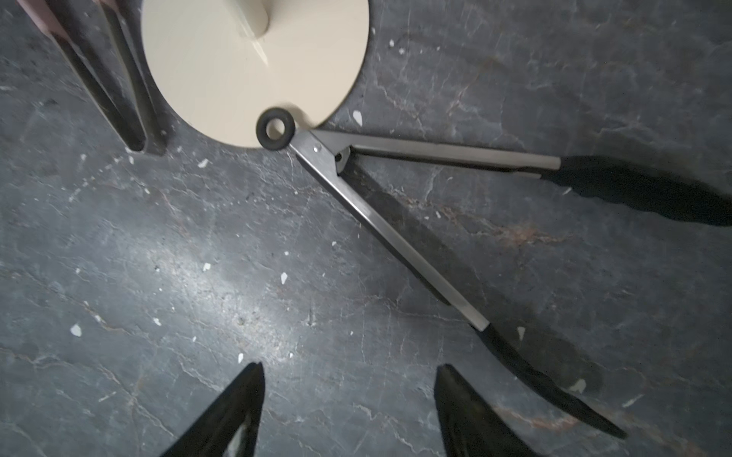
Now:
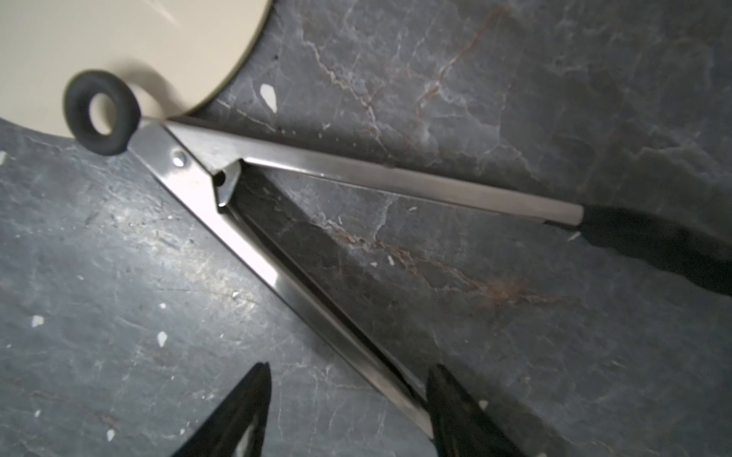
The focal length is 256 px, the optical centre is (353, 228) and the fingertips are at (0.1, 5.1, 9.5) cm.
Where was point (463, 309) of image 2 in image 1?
[493, 249]
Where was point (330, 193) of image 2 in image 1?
[395, 171]
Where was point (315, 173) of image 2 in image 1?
[392, 151]
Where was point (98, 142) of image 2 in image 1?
[273, 143]
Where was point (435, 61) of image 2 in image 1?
[455, 89]
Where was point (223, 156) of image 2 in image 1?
[341, 144]
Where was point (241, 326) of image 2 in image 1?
[337, 267]
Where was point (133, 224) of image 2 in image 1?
[273, 198]
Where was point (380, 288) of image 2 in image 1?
[432, 235]
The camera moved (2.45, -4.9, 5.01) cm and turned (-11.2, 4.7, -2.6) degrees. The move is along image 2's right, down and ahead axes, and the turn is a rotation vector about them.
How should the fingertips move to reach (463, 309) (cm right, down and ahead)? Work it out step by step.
Match in image 1: (493, 249)
Lens distortion: small
With the camera's turn undone = (493, 249) rotated by (11.2, -4.7, 2.6) degrees = (467, 205)
Parallax in y = 205 - 309 = -104 px
Pixels from centre = 205 - 228 = -23 px
Depth = (focal length * move down - pixels from centre * move ahead) / parallax = (256 * (-4.9) - (-23) * 5.01) / (-104) = (-1254.4 - (-115.23)) / (-104) = -1139.17 / (-104) = 11.0 cm
Right of the camera: about 4.7 cm
Down from the camera: about 3.3 cm
From the fingertips = (right, down, depth) - fingertips = (4.7, 3.3, 11.0) - (0.1, 5.1, 9.5) = (4.6, -1.8, 1.5) cm
If I closed now, would that point be between the fingertips? no
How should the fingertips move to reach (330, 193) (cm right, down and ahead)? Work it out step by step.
Match in image 1: (395, 171)
Lens distortion: small
With the camera's turn undone = (395, 171) rotated by (11.2, -4.7, 2.6) degrees = (379, 118)
Parallax in y = 118 - 193 = -75 px
Pixels from centre = 118 - 228 = -110 px
Depth = (focal length * move down - pixels from centre * move ahead) / parallax = (256 * (-4.9) - (-110) * 5.01) / (-75) = (-1254.4 - (-551.1)) / (-75) = -703.3 / (-75) = 9.4 cm
Right of the camera = (x - centre x) * depth / focal length = (330 - 353) * 9.4 / 256 = -0.8 cm
Down from the camera = (y - centre y) * depth / focal length = (193 - 228) * 9.4 / 256 = -1.3 cm
From the fingertips = (right, down, depth) - fingertips = (-0.8, -1.3, 9.4) - (0.1, 5.1, 9.5) = (-0.9, -6.4, -0.1) cm
If I closed now, would that point be between the fingertips? no
